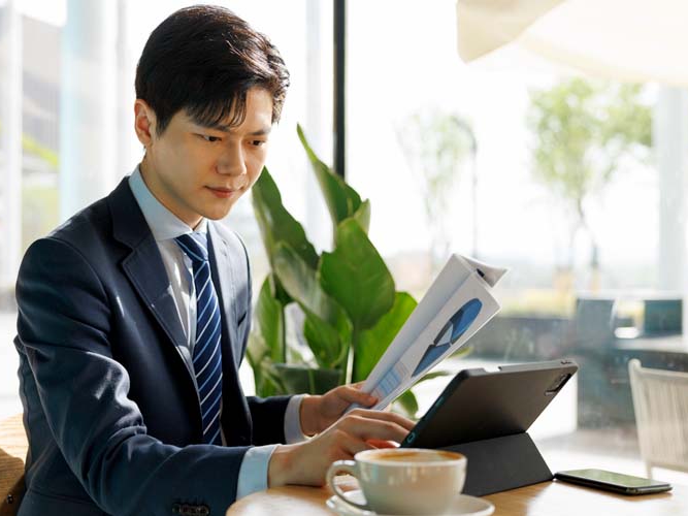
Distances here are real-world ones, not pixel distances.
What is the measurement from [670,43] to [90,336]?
6.14 ft

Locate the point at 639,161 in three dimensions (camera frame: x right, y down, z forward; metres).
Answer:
(1.00, -0.33, 3.15)

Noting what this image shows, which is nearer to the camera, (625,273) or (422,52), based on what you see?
(625,273)

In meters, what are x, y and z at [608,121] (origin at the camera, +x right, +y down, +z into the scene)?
(0.91, -0.47, 3.20)

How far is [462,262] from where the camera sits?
3.99 ft

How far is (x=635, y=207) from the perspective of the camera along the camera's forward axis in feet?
10.4

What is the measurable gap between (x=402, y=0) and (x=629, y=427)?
190cm

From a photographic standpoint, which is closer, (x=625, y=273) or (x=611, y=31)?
(x=611, y=31)

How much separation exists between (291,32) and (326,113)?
37cm

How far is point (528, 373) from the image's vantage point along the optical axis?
1157 mm

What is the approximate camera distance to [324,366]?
115 inches

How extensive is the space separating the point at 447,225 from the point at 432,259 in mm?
159

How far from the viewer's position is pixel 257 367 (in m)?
2.99

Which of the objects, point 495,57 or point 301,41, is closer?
point 495,57

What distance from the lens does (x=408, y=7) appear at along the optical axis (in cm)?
380

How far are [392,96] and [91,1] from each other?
4.17 ft

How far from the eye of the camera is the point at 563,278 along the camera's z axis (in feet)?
10.8

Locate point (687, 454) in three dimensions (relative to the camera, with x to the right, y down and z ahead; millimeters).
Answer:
(1122, 642, 3045)

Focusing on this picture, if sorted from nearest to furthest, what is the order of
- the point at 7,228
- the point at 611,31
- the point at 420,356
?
the point at 420,356 → the point at 611,31 → the point at 7,228

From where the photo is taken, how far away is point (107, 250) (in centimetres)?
151

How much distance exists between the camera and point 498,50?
2.51 metres

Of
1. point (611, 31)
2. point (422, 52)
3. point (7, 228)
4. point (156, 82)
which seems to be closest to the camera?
point (156, 82)

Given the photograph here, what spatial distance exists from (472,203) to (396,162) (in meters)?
0.41
